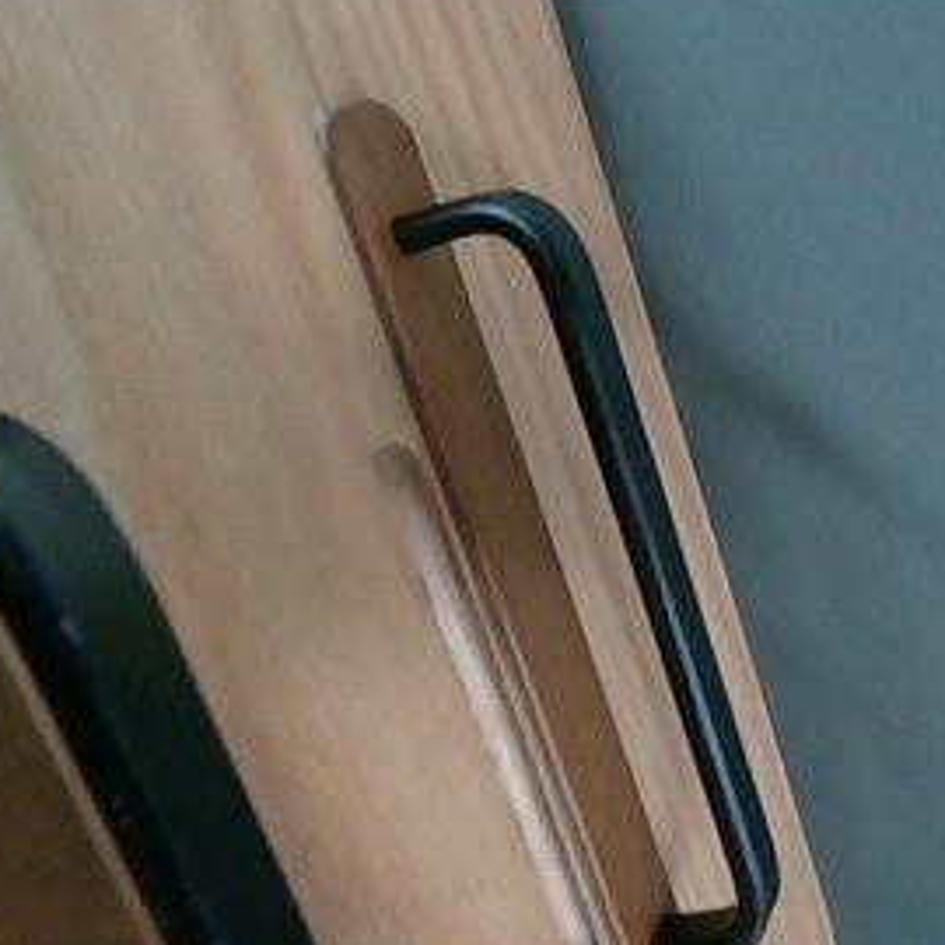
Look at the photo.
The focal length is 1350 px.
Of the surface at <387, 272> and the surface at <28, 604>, the surface at <28, 604> is higher.
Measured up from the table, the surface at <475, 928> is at 189 millimeters.
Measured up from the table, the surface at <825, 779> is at 0 millimeters.
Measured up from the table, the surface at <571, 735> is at 134 millimeters.
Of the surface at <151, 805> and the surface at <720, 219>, the surface at <720, 219> is lower.
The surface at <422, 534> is 158 millimeters above the table.
